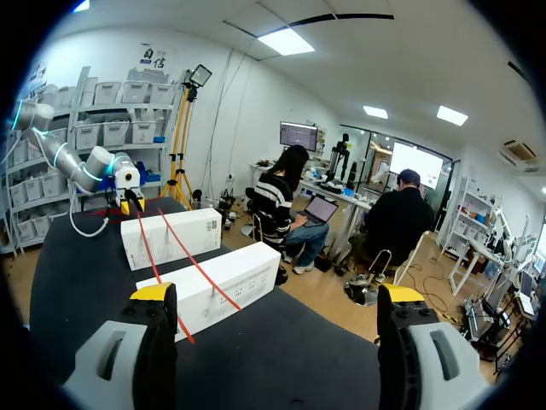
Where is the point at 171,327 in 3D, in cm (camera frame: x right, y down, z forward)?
(-5.1, 5.7, 6.2)

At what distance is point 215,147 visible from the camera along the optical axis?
256.9cm

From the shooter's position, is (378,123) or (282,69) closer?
(282,69)

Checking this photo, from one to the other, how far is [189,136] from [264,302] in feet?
8.203

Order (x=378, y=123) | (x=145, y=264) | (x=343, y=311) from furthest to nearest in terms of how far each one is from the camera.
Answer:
(x=378, y=123) > (x=343, y=311) > (x=145, y=264)

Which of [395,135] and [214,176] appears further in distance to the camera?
[395,135]

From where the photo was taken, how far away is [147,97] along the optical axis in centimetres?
121.2

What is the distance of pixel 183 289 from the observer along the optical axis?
22.0 cm

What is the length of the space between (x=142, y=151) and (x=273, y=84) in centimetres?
259.1

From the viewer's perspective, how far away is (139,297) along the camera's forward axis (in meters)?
0.062

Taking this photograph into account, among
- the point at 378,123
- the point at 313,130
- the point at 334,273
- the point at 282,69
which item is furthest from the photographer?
the point at 378,123

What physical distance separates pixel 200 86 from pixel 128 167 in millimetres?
1666

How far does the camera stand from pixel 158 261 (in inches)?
14.61

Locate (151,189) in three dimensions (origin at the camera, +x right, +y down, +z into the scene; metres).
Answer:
(-1.681, -0.268, 1.963)

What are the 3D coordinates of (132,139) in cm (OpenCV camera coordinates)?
(-143.1, -68.7, 124.6)

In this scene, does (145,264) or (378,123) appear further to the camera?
(378,123)

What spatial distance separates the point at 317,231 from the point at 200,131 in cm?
212.3

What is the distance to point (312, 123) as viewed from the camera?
4226 mm

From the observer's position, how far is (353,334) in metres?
0.293

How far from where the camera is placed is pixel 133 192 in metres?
0.410

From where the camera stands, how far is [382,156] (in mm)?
4709

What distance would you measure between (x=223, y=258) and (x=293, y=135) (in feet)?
7.934

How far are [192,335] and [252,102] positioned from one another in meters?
3.251
